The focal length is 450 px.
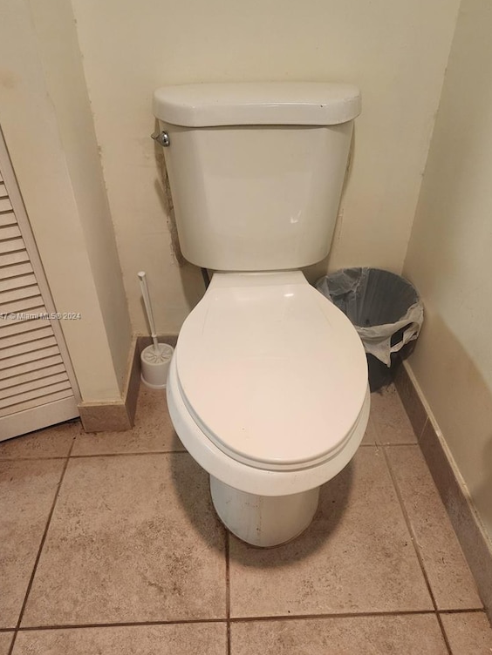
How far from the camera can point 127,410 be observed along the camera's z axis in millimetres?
1231

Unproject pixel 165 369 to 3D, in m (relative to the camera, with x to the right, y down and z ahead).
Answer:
(-0.24, 0.13, 1.36)

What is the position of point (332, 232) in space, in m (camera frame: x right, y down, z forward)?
(0.21, -0.24, 1.10)

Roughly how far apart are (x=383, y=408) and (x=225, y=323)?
25.2 inches

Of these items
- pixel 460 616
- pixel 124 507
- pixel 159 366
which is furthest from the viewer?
pixel 159 366

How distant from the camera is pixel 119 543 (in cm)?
101

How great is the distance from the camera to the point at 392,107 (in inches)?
41.1

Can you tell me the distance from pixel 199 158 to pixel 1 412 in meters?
0.80

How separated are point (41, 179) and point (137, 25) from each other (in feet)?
1.29

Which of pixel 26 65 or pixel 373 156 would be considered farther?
pixel 373 156

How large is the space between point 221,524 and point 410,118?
1056 millimetres

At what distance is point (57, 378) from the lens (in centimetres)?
115

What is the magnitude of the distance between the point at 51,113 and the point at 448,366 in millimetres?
986

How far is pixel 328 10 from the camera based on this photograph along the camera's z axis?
924 millimetres

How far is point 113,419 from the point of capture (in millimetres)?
1228

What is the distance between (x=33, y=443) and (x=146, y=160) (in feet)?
2.65

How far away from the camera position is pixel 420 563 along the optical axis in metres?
0.98

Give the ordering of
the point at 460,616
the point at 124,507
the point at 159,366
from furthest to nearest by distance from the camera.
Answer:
the point at 159,366, the point at 124,507, the point at 460,616

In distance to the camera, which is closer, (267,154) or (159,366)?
(267,154)

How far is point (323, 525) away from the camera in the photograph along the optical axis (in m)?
1.04

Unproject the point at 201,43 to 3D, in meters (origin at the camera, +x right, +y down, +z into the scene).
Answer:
(-0.09, -0.61, 0.95)

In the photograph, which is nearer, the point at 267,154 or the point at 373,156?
the point at 267,154

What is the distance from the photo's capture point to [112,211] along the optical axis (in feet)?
3.83
